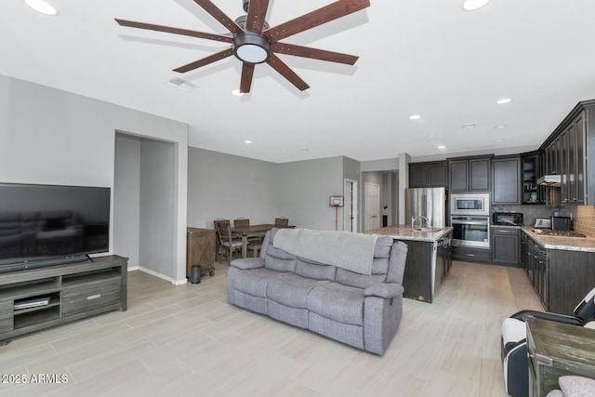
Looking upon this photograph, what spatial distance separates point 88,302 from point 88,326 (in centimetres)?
27

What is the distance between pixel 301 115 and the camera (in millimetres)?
4043

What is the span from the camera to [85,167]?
338cm

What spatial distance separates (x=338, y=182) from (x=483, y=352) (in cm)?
505

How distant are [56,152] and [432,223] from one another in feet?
22.3

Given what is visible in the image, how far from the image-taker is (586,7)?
69.8 inches

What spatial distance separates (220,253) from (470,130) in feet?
18.2

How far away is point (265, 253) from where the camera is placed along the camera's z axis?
3.86 metres

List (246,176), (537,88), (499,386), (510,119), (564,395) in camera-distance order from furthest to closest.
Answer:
(246,176) → (510,119) → (537,88) → (499,386) → (564,395)

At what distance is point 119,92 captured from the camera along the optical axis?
127 inches

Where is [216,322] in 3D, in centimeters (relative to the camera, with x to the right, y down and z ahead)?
(-94, 143, 307)

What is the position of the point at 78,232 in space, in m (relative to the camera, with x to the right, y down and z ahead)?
(-2.57, 0.40, 3.12)

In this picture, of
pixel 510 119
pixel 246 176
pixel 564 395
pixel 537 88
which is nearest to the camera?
pixel 564 395

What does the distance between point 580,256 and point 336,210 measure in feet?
15.6

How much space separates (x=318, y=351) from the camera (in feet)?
8.13

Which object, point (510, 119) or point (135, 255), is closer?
point (510, 119)

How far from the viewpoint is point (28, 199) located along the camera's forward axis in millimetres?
2791

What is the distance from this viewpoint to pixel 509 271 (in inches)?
212

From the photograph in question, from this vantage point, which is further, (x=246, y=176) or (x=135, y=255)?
(x=246, y=176)

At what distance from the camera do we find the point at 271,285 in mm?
3080

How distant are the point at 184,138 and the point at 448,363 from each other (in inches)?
179

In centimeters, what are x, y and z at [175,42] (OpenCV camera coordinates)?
(-102, -130, 221)

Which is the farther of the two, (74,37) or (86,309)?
(86,309)
